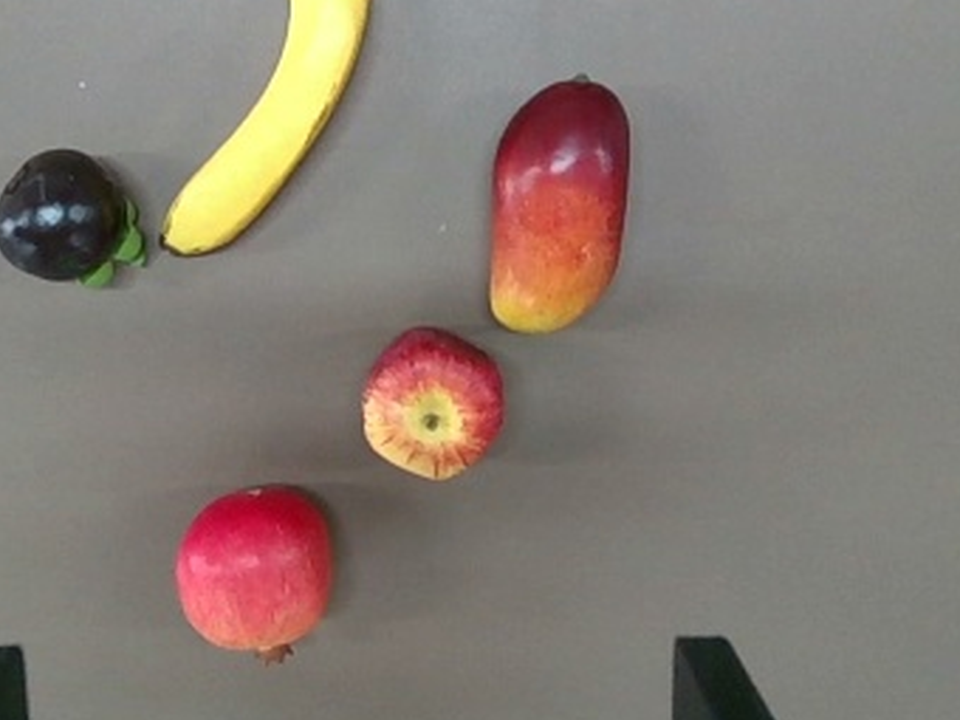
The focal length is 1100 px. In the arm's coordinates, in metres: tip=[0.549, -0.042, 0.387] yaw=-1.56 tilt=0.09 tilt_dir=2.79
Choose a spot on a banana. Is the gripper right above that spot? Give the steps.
Banana: at (252, 168)
Spot straight below the gripper: (432, 238)
Gap right in the picture: about -0.083 m
Gap up in the picture: about 0.041 m
Picture right, in the arm's axes = (cos(yaw), sin(yaw)) = (cos(-1.56), sin(-1.56)) = (0.011, -1.000)
Picture up, in the arm's axes = (-sin(yaw), cos(yaw)) = (1.000, 0.011)
Move = gap right * picture right + gap up * picture up = -0.083 * (0.011, -1.000) + 0.041 * (1.000, 0.011) = (0.040, 0.083) m
Goal = tip + move = (0.549, -0.042) + (0.040, 0.083) = (0.589, 0.041) m
Distance to move = sqrt(0.040^2 + 0.083^2) = 0.092 m
Lined up (within 0.02 m)? 0.092 >= 0.02, so no
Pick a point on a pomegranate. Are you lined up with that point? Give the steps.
Pomegranate: at (252, 571)
Spot straight below the gripper: (432, 238)
Gap right in the picture: about -0.087 m
Gap up in the picture: about -0.148 m
Picture right, in the arm's axes = (cos(yaw), sin(yaw)) = (cos(-1.56), sin(-1.56)) = (0.011, -1.000)
Picture up, in the arm's axes = (-sin(yaw), cos(yaw)) = (1.000, 0.011)
Move = gap right * picture right + gap up * picture up = -0.087 * (0.011, -1.000) + (-0.148) * (1.000, 0.011) = (-0.149, 0.085) m
Goal = tip + move = (0.549, -0.042) + (-0.149, 0.085) = (0.400, 0.043) m
Distance to move = sqrt((-0.149)^2 + 0.085^2) = 0.172 m
Lined up (within 0.02 m)? 0.172 >= 0.02, so no
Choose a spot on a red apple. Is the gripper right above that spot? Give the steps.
Red apple: at (433, 396)
Spot straight below the gripper: (432, 238)
Gap right in the picture: about 0.001 m
Gap up in the picture: about -0.064 m
Picture right, in the arm's axes = (cos(yaw), sin(yaw)) = (cos(-1.56), sin(-1.56)) = (0.011, -1.000)
Picture up, in the arm's axes = (-sin(yaw), cos(yaw)) = (1.000, 0.011)
Move = gap right * picture right + gap up * picture up = 0.001 * (0.011, -1.000) + (-0.064) * (1.000, 0.011) = (-0.064, -0.002) m
Goal = tip + move = (0.549, -0.042) + (-0.064, -0.002) = (0.485, -0.044) m
Distance to move = sqrt((-0.064)^2 + (-0.002)^2) = 0.064 m
Lined up (within 0.02 m)? 0.064 >= 0.02, so no
